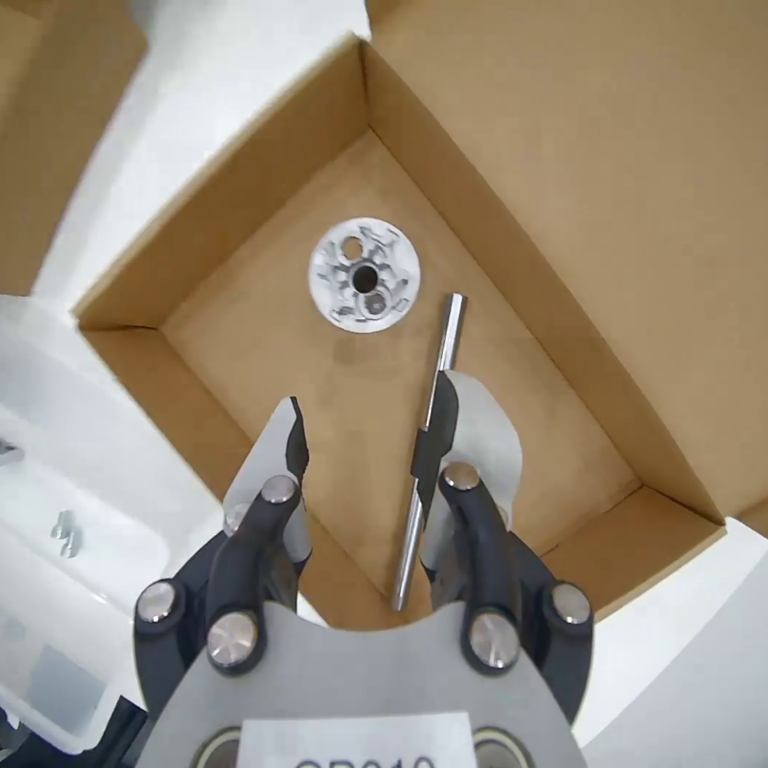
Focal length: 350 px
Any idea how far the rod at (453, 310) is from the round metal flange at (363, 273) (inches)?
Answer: 2.7 inches
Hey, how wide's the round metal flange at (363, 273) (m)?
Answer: 0.058 metres
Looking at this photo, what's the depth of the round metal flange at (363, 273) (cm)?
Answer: 17.9 centimetres
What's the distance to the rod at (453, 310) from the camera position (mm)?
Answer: 218 millimetres
